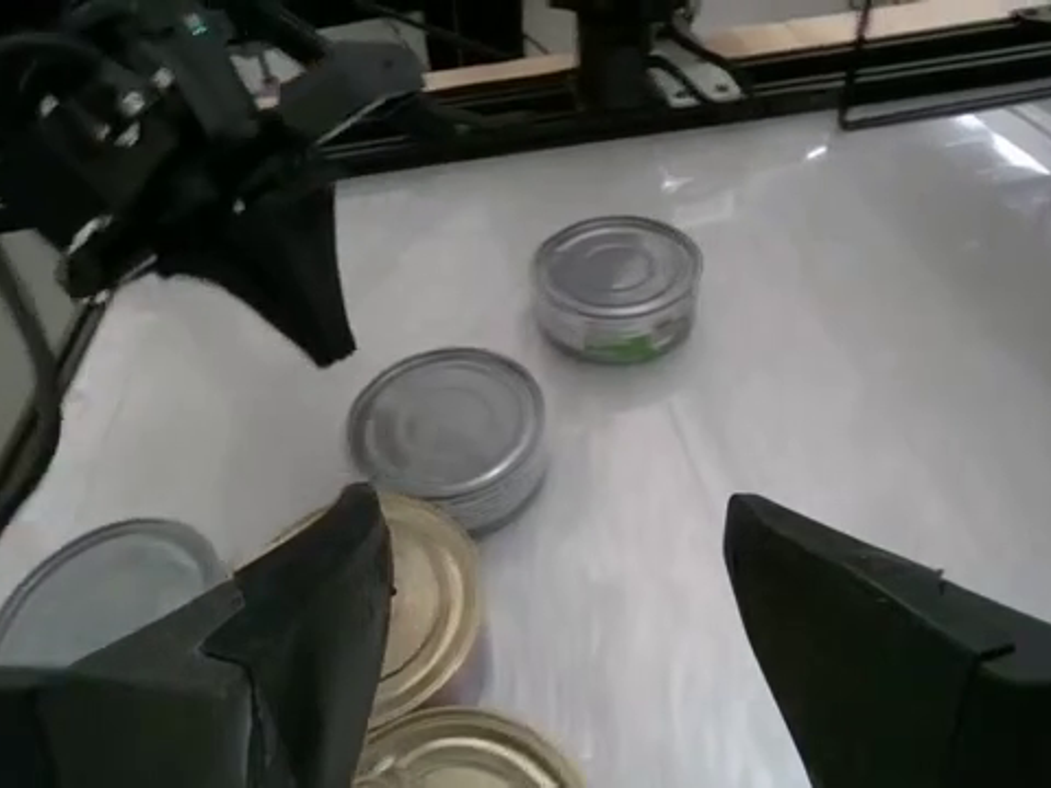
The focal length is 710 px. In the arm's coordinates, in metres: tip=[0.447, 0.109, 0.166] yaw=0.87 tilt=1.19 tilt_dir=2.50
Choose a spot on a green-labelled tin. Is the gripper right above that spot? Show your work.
Green-labelled tin: at (618, 285)
Spot straight below the gripper: below the image
Gap right in the image ≈ 0.033 m
Gap up in the image ≈ 0.233 m
Image right, in the arm's axes = (cos(yaw), sin(yaw)) = (cos(0.87), sin(0.87)) = (0.645, 0.764)
Image up, in the arm's axes = (-sin(yaw), cos(yaw)) = (-0.764, 0.645)
Move = gap right × image right + gap up × image up = 0.033 × (0.645, 0.764) + 0.233 × (-0.764, 0.645) = (-0.157, 0.175) m
Target = tip + move = (0.447, 0.109) + (-0.157, 0.175) = (0.290, 0.284) m
Length of the move = √((-0.157)² + 0.175²) = 0.235 m
Lined up (within 0.02 m)? 0.235 ≥ 0.02, so no
